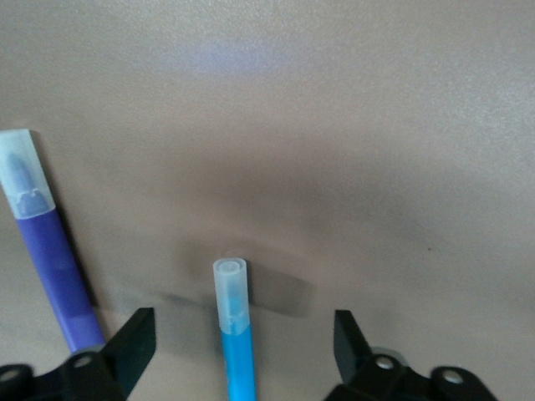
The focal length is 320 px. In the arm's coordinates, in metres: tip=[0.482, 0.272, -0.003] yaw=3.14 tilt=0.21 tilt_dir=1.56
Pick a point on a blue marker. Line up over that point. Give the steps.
Blue marker: pixel (235, 335)
Spot straight below the gripper: (248, 319)
Offset right in the image ≈ -0.007 m
Offset up in the image ≈ -0.005 m
Image right, in the arm's axes = (cos(yaw), sin(yaw)) = (cos(3.14), sin(3.14)) = (-1.000, 0.002)
Image up, in the arm's axes = (-sin(yaw), cos(yaw)) = (-0.002, -1.000)
Move = offset right · image right + offset up · image up = -0.007 · (-1.000, 0.002) + (-0.005) · (-0.002, -1.000) = (0.007, 0.005) m
Goal = tip + move = (0.482, 0.272) + (0.007, 0.005) = (0.489, 0.277) m
Distance to move = √(0.007² + 0.005²) = 0.009 m
Lined up before moving (within 0.02 m)? 0.009 < 0.02, so yes
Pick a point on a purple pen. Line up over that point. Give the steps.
Purple pen: pixel (50, 267)
Spot straight below the gripper: (248, 319)
Offset right in the image ≈ -0.089 m
Offset up in the image ≈ 0.035 m
Image right, in the arm's axes = (cos(yaw), sin(yaw)) = (cos(3.14), sin(3.14)) = (-1.000, 0.002)
Image up, in the arm's axes = (-sin(yaw), cos(yaw)) = (-0.002, -1.000)
Move = offset right · image right + offset up · image up = -0.089 · (-1.000, 0.002) + 0.035 · (-0.002, -1.000) = (0.089, -0.035) m
Goal = tip + move = (0.482, 0.272) + (0.089, -0.035) = (0.571, 0.237) m
Distance to move = √(0.089² + (-0.035)²) = 0.096 m
Lined up before moving (within 0.02 m)? 0.096 ≥ 0.02, so no
